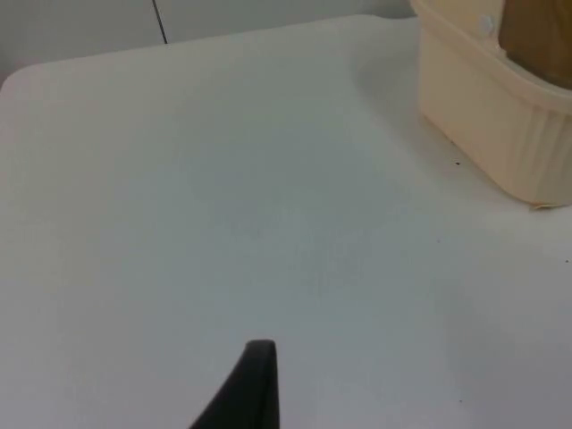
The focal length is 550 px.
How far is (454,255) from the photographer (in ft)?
1.557

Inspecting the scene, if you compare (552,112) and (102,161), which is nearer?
(552,112)

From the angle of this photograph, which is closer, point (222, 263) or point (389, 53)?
point (222, 263)

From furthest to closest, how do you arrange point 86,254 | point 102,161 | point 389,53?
1. point 389,53
2. point 102,161
3. point 86,254

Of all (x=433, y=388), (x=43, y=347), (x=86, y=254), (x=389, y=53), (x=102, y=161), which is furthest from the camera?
(x=389, y=53)

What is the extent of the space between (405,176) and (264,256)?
16.5 cm

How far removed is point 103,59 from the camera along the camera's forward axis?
0.737 m

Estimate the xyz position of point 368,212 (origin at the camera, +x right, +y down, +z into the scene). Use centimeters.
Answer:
(7.5, -1.1, 51.5)

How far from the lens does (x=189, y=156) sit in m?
0.591

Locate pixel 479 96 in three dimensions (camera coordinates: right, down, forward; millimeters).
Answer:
(169, -113, 492)

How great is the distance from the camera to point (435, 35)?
20.26 inches

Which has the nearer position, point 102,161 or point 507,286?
point 507,286

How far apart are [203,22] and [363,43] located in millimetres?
215

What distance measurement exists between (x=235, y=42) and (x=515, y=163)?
417 mm

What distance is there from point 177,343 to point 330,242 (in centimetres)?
15.9

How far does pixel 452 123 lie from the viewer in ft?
1.821

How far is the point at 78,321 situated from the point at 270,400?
406mm

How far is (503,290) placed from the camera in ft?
1.468

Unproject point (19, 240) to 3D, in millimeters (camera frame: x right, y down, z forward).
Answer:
(-259, 16, 529)

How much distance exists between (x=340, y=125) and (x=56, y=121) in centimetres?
33.5

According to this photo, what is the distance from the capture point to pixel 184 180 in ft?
1.856

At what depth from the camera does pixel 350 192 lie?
53.5 cm

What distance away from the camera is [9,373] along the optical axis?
0.435 metres
